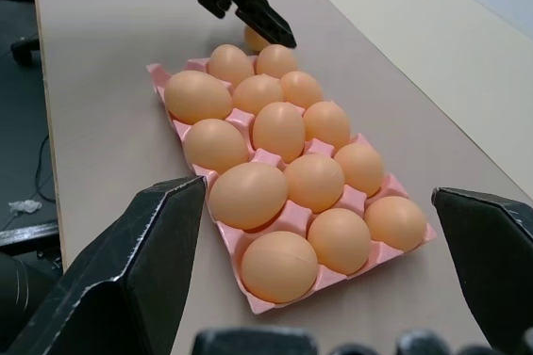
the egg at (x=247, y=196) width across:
4 centimetres
